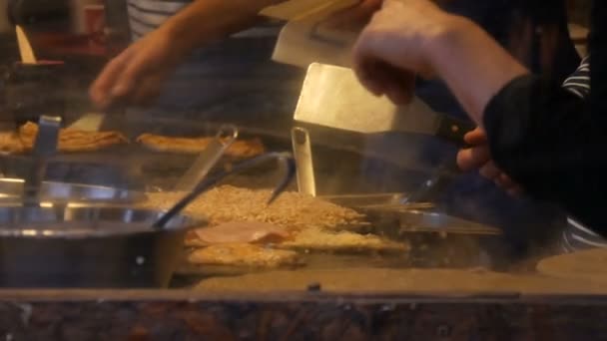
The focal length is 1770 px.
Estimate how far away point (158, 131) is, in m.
2.647
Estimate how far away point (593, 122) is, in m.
1.691
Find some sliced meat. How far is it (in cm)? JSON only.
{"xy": [238, 233], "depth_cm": 217.6}
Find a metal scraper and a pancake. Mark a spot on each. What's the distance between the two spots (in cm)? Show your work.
Metal scraper: at (366, 109), depth: about 229.6 cm
Pancake: at (199, 145), depth: about 259.9 cm
Difference in the image plane: about 23.9 cm
Depth difference = 259.9 - 229.6 = 30.3 cm
Total distance = sqrt(difference in the image plane^2 + depth difference^2) = sqrt(23.9^2 + 30.3^2) = 38.6 cm
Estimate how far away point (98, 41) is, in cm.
253.9
